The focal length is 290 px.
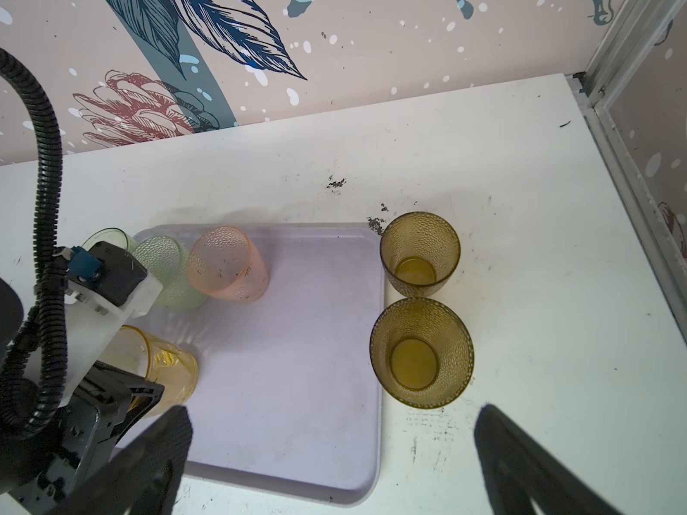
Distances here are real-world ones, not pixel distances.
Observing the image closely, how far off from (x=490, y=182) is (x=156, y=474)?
41.0 cm

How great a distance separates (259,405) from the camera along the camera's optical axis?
0.32 metres

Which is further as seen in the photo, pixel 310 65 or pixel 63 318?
pixel 310 65

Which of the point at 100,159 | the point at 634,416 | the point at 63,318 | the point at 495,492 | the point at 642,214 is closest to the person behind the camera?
the point at 495,492

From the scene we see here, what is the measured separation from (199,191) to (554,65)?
56.3 centimetres

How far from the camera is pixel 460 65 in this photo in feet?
1.42

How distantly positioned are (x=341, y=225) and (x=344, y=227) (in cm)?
1.2

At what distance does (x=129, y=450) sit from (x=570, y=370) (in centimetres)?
35.2

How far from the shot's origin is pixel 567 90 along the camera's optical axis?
0.41 m

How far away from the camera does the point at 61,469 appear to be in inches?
6.55

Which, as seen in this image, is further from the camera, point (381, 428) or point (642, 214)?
point (642, 214)

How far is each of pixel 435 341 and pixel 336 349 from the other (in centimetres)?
10.6

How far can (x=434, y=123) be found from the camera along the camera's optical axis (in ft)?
1.41

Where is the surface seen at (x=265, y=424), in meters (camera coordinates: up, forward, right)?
(-0.167, 0.310, -0.084)

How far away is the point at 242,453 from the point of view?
304mm

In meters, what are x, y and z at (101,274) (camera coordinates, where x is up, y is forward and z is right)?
(-0.010, 0.186, -0.159)

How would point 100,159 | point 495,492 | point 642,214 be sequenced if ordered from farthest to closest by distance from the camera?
point 100,159
point 642,214
point 495,492

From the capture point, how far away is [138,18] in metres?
0.38

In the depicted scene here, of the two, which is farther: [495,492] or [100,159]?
[100,159]

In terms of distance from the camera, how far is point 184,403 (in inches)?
12.96

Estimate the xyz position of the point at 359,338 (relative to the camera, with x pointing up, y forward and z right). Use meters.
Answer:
(-0.084, 0.329, 0.017)

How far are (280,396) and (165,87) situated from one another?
1.575ft

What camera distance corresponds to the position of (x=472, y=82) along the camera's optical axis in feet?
1.49
